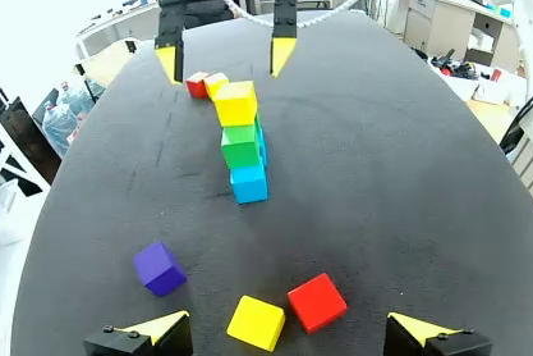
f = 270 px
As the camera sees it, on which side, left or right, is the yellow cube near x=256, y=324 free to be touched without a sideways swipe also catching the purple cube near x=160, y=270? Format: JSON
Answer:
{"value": "right"}
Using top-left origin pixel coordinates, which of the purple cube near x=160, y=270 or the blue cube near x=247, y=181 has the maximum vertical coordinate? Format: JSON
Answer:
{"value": "the purple cube"}
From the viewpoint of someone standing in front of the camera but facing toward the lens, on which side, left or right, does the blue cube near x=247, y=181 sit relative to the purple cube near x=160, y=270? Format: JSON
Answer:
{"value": "left"}
